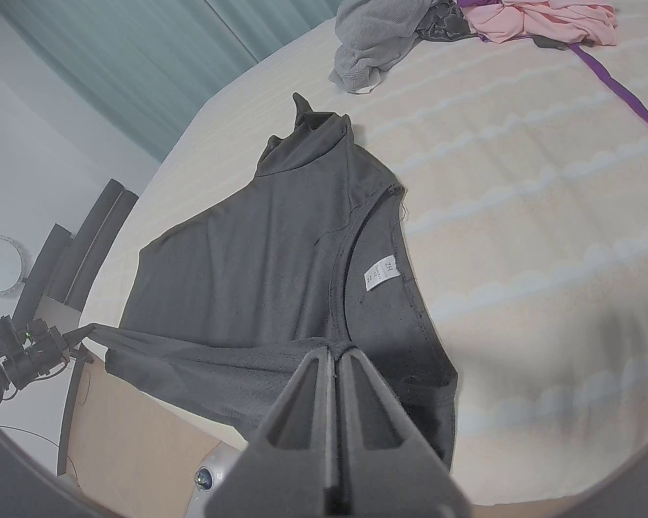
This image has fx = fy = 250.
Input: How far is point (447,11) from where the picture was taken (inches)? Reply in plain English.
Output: The distance from the camera to point (447,11) is 11.2 inches.
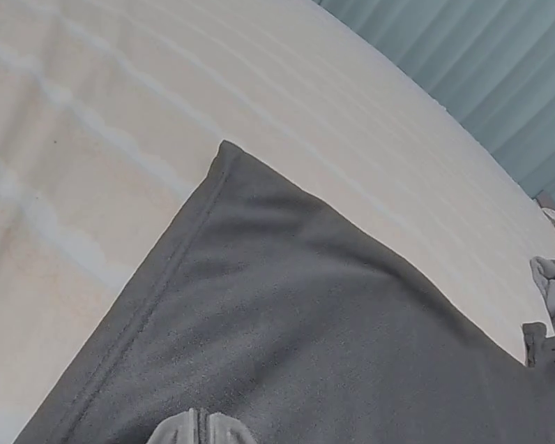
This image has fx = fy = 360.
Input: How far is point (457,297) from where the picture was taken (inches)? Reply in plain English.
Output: The distance from the camera to point (457,297) is 13.3 inches.
